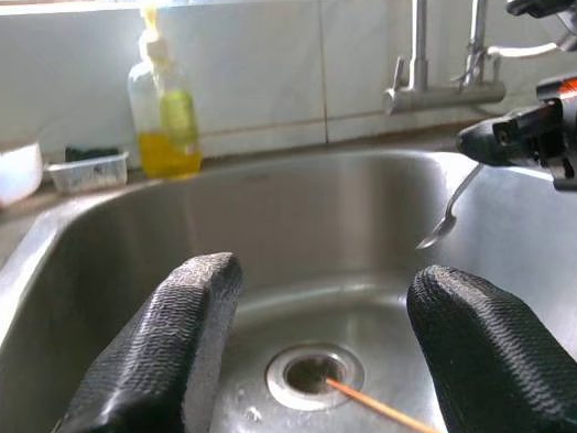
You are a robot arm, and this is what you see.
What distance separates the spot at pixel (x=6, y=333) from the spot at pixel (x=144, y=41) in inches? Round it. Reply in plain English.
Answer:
Around 14 inches.
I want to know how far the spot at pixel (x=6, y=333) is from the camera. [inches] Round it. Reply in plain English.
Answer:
The depth is 9 inches.
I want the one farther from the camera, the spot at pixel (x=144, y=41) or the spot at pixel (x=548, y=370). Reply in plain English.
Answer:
The spot at pixel (x=144, y=41), it's more distant.
